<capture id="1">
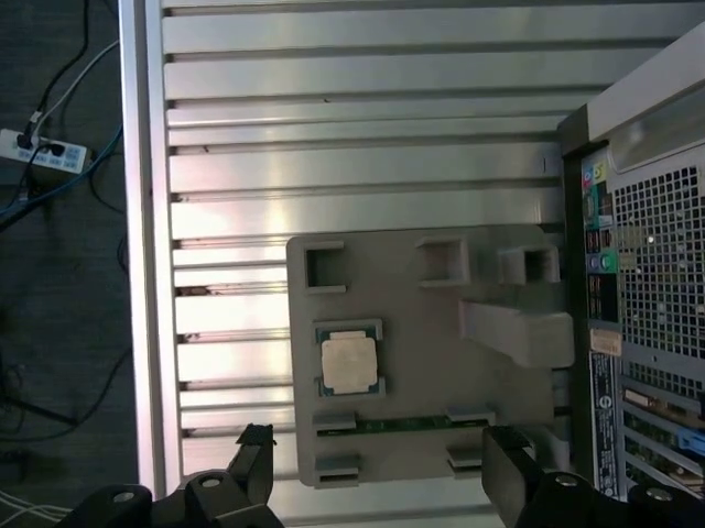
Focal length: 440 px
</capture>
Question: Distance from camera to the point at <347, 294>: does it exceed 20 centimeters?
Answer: yes

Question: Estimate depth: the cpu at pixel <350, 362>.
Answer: Close to 34.6 centimeters.

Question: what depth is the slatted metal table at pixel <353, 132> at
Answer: Somewhere near 37.0 centimeters.

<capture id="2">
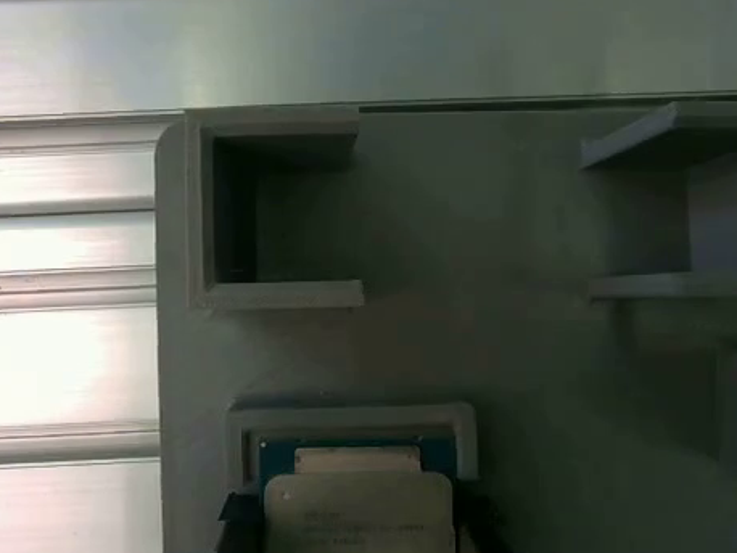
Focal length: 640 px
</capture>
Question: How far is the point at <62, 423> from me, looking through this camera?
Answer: Somewhere near 15.6 centimeters.

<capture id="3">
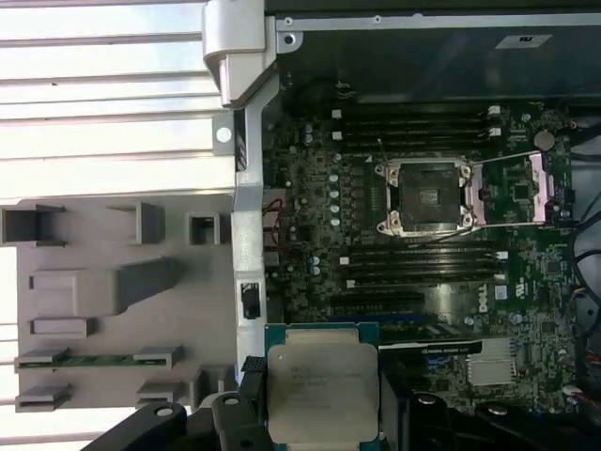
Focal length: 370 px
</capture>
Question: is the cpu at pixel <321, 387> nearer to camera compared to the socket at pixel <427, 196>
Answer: yes

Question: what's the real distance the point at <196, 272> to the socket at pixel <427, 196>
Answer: roughly 23.6 centimeters

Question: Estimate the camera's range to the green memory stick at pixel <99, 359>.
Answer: It's 35.5 centimeters away.

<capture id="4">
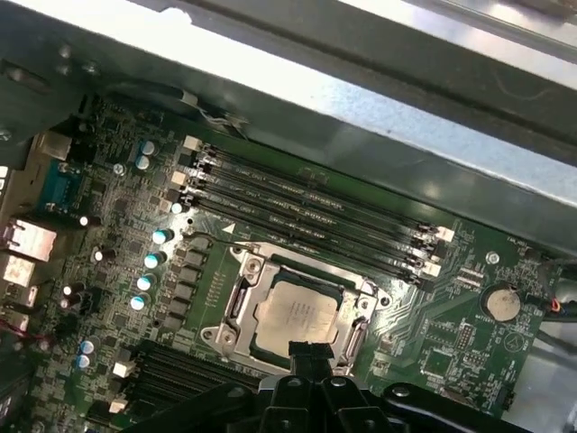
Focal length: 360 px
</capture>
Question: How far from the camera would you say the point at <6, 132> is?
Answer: About 14.4 centimeters from the camera.

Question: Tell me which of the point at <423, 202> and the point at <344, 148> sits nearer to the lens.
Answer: The point at <344, 148> is nearer the lens.

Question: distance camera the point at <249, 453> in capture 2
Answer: I'd say 14.3 centimeters.

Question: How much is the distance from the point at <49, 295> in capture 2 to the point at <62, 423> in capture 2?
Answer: The distance is about 3.3 centimeters.

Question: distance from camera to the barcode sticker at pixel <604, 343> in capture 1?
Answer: 33.5 centimeters, roughly.

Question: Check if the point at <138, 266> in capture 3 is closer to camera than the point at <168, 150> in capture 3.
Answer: yes

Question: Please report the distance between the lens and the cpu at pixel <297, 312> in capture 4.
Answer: 21.1 centimeters or so.

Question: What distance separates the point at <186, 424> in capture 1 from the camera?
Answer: The point at <186, 424> in capture 1 sits about 36.4 centimeters away.

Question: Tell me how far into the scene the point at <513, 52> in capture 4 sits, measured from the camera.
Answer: I'd estimate 23.0 centimeters.

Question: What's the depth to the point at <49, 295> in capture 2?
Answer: 15.8 centimeters, roughly.

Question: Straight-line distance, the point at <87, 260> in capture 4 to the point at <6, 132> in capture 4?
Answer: Somewhere around 9.5 centimeters.

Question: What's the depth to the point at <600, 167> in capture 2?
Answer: Estimated at 16.4 centimeters.

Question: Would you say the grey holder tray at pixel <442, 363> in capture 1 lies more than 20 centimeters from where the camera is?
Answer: yes

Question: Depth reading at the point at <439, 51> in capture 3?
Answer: That's 25.9 centimeters.

